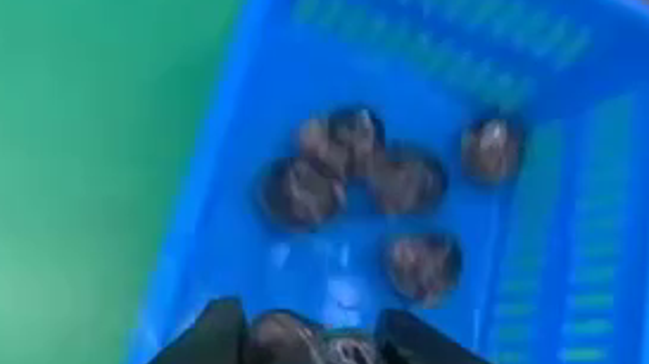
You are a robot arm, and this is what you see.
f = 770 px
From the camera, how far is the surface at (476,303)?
22.2 centimeters
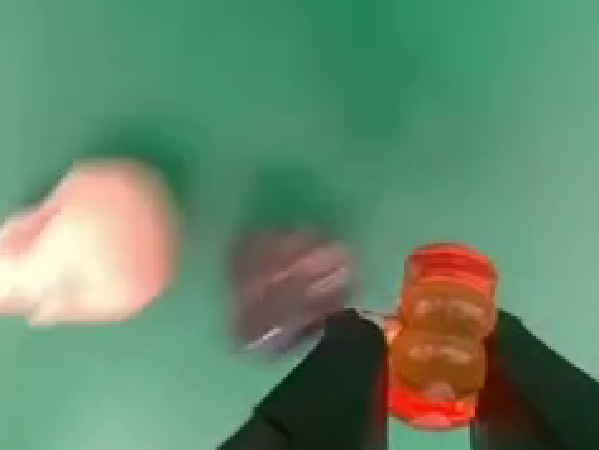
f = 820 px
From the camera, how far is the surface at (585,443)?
6.8 centimeters
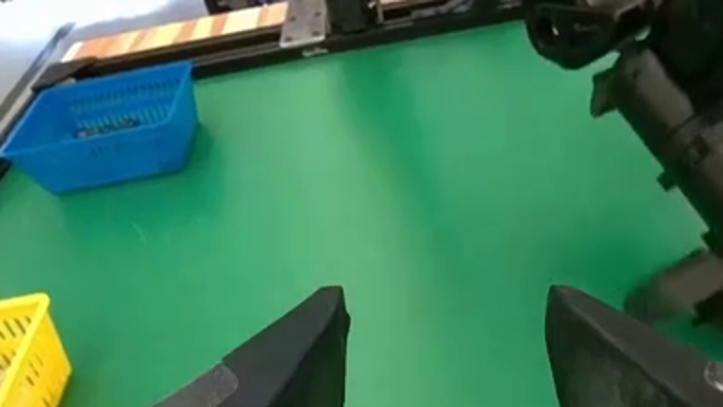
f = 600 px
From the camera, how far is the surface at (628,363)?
7.3 centimeters
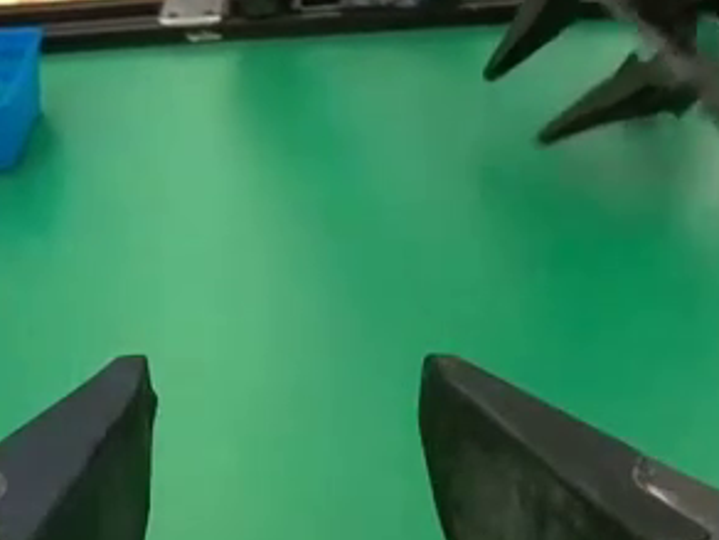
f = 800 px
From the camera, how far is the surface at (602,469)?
7.7 centimeters
